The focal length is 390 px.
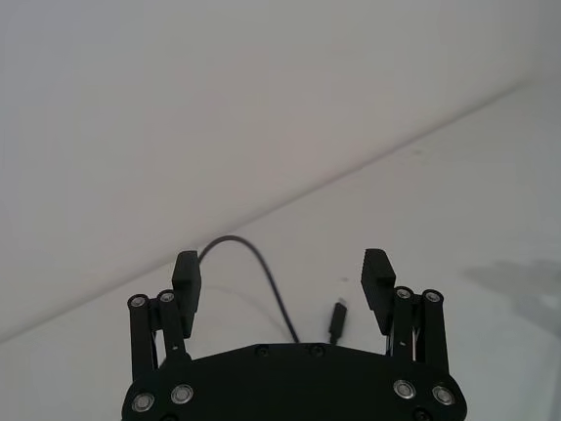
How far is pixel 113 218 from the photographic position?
0.40 metres

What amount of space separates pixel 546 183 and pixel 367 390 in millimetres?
479

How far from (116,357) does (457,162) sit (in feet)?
1.65

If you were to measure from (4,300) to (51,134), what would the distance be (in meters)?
0.17

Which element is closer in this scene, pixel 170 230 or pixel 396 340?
pixel 396 340

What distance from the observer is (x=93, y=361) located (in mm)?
337

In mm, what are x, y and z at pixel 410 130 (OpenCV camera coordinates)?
(219, -135, 655)

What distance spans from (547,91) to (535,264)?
1.752 feet

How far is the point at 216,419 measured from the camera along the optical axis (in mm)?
90

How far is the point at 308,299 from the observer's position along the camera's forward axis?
1.212 feet

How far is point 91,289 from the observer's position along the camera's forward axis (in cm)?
40.5

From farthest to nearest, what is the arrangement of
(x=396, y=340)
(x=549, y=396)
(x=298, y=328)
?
(x=298, y=328) → (x=549, y=396) → (x=396, y=340)

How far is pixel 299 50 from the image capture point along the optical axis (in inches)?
18.89

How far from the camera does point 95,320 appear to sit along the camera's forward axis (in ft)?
1.27

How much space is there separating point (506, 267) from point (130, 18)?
416 mm

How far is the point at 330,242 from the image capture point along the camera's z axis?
447 mm

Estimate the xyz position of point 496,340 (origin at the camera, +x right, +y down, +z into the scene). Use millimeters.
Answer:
(165, 99, 295)

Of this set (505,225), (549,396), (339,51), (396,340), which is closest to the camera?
(396,340)

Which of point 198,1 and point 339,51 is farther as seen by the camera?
point 339,51

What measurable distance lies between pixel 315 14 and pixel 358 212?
0.25m

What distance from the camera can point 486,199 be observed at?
462 millimetres

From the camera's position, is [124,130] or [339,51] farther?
[339,51]

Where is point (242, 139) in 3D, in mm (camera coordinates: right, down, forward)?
(-46, -86, 466)
